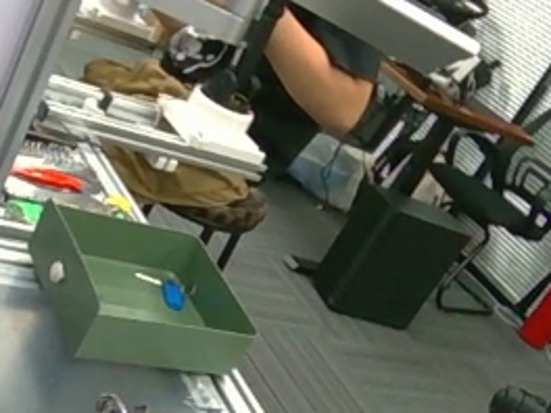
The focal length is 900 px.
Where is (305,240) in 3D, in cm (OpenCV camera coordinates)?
(11.2, 15.1, 384.9)

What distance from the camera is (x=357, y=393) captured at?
2.873 m

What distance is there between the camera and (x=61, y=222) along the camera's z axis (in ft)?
2.972

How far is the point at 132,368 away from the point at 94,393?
7.3 centimetres

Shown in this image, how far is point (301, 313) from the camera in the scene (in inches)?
125.24

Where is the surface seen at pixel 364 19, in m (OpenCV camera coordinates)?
(0.087, -0.192, 0.996)

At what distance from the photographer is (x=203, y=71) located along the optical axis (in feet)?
5.233

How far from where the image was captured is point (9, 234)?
38.44 inches

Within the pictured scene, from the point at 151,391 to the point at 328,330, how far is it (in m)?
2.349

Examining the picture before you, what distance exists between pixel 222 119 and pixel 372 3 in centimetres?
64.0

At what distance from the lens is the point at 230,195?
1615 mm

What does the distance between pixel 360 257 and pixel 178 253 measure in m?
2.359

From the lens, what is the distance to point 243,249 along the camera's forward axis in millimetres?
3423

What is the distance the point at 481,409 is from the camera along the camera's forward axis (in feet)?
10.669

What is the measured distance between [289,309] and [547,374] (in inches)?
54.30

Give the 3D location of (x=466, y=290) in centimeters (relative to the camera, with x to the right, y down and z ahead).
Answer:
(85.8, 40.1, 430.8)

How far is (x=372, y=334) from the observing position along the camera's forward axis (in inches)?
132.13
